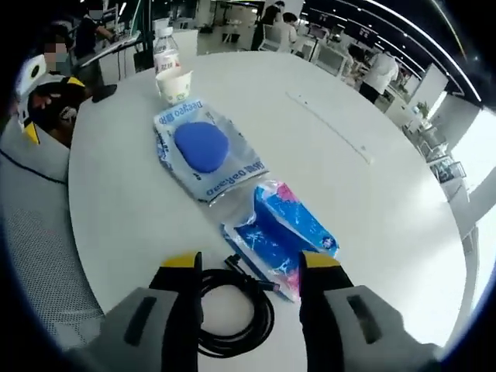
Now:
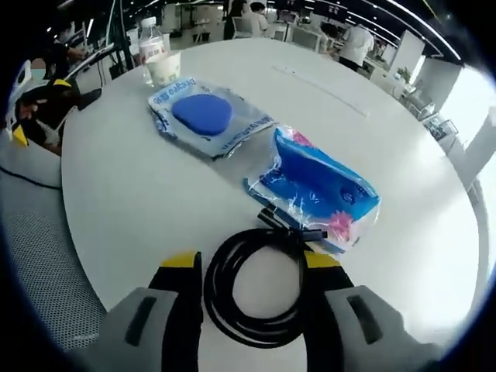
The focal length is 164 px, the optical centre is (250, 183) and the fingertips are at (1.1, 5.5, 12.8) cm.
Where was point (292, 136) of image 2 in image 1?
[276, 188]
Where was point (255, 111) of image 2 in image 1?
[250, 153]
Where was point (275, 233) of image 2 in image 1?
[237, 277]
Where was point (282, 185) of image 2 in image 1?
[252, 238]
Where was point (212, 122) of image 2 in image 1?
[207, 158]
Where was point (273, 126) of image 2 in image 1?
[260, 177]
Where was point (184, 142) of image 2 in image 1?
[177, 177]
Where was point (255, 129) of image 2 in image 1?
[241, 178]
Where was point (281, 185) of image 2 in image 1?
[251, 238]
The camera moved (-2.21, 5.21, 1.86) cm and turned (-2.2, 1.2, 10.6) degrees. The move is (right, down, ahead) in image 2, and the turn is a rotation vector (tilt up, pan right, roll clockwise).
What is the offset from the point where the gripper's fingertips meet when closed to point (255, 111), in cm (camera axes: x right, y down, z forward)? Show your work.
In image 1: (250, 153)
Lens distortion: too large to triangulate
Depth by eye ≈ 22.4 cm
Right of the camera ≈ 0.7 cm
Down from the camera ≈ -10.4 cm
Offset = (right, down, depth) − fingertips = (0.7, -10.4, 22.4) − (1.1, 5.5, 12.8) = (-0.4, -15.9, 9.6) cm
If I closed now, would that point be between the fingertips? no
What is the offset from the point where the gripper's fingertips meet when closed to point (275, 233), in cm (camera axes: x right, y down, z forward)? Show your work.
In image 1: (237, 277)
Lens distortion: too large to triangulate
Depth by eye ≈ 13.6 cm
Right of the camera ≈ 2.1 cm
Down from the camera ≈ 4.4 cm
Offset = (right, down, depth) − fingertips = (2.1, 4.4, 13.6) − (1.1, 5.5, 12.8) = (1.0, -1.1, 0.8) cm
If I closed now, would that point be between the fingertips? maybe
